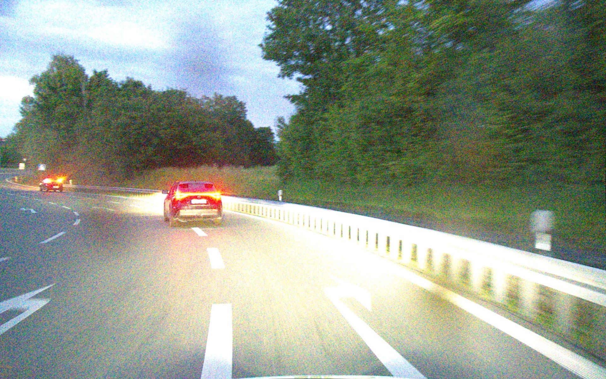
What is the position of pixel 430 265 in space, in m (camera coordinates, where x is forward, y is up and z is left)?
(9.75, -1.44, -2.34)

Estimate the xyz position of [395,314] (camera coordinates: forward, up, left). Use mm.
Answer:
(6114, -1466, -1055)

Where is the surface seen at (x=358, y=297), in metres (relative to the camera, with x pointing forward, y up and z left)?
(7.03, -1.46, -0.70)

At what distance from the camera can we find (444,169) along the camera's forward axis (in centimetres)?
1548

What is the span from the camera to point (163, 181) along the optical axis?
48.3m

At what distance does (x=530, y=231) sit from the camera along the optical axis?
856 centimetres

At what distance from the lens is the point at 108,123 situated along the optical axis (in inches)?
2277

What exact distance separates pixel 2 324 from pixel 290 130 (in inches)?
841

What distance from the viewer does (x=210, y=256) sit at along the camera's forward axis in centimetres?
1102

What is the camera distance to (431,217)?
39.7ft

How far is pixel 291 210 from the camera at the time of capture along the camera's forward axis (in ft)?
62.9

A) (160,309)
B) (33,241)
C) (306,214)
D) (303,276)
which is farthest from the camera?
(306,214)

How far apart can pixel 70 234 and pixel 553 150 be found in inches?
547

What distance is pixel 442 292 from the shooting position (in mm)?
7292

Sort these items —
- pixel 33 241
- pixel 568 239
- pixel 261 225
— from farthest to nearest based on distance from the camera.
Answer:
pixel 261 225 > pixel 33 241 > pixel 568 239

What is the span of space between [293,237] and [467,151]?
545 cm

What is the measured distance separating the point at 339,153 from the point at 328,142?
1.76 meters

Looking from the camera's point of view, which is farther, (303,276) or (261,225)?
(261,225)

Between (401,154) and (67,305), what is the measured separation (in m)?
13.6

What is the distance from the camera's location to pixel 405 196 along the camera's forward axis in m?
15.7

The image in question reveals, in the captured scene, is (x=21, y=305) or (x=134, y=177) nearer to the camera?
(x=21, y=305)

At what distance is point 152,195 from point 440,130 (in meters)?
35.1

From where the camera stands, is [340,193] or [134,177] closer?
[340,193]
